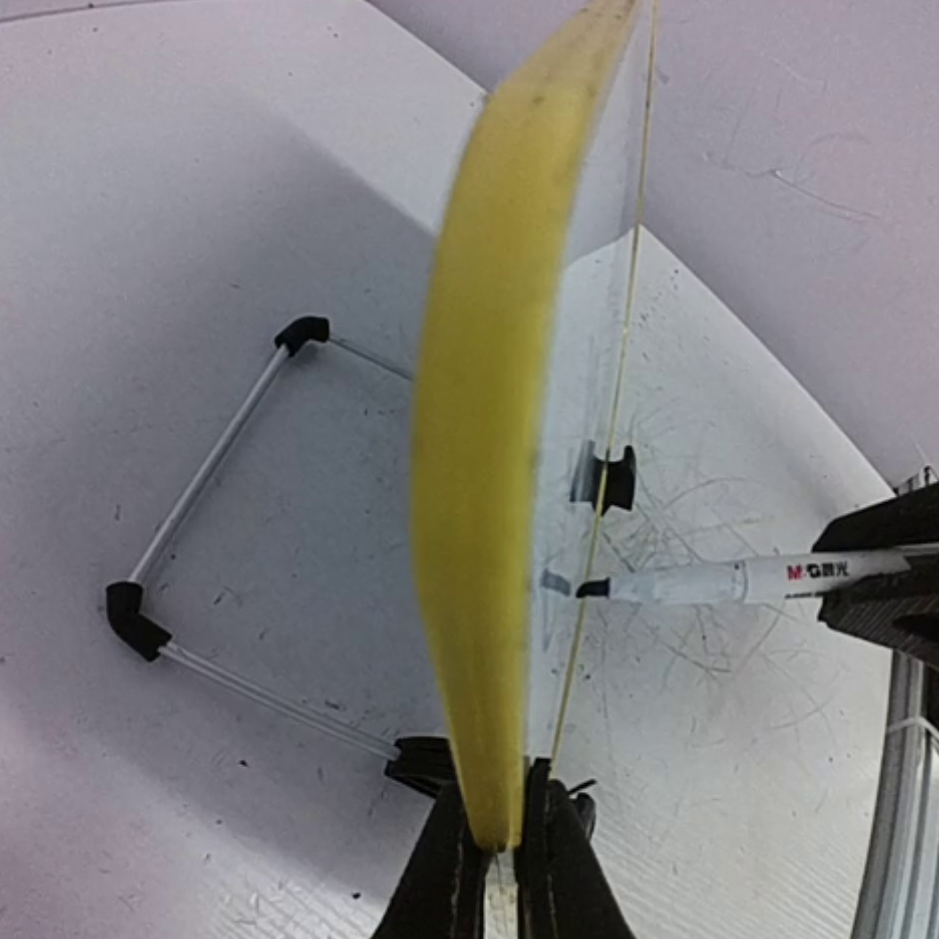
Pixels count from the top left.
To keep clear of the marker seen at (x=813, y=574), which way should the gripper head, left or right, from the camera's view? Left
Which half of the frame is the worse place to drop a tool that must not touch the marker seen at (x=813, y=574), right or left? Right
